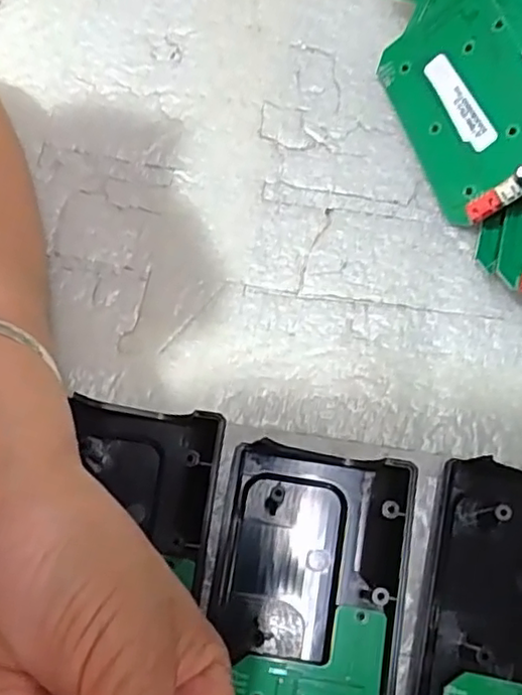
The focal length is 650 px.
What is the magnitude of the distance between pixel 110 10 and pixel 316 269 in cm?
16.4

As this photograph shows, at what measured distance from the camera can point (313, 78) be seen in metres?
0.32

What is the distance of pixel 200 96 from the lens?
12.52 inches

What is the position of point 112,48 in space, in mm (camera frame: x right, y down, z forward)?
(-70, -138, 321)

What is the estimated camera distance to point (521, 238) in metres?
0.28

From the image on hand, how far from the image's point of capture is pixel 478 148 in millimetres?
293

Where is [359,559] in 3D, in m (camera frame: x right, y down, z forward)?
(0.037, 0.080, 0.241)

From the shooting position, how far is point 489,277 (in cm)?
28.4

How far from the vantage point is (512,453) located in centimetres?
26.1

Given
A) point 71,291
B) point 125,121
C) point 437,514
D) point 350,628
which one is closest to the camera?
point 350,628

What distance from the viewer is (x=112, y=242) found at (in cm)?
29.1

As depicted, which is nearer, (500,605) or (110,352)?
(500,605)

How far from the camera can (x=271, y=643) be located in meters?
0.23

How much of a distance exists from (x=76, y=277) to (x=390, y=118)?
161 mm

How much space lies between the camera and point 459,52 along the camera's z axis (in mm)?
299

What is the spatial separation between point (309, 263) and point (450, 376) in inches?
3.03

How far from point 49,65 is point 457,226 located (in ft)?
0.66

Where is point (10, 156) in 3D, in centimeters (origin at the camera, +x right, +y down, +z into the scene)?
(-9.4, -7.1, 25.3)

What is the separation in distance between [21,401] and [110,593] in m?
0.07

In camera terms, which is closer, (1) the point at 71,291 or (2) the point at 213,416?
(2) the point at 213,416

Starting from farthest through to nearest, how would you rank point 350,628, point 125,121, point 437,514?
point 125,121
point 437,514
point 350,628

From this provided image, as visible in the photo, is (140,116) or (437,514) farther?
(140,116)

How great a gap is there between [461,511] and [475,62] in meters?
0.19
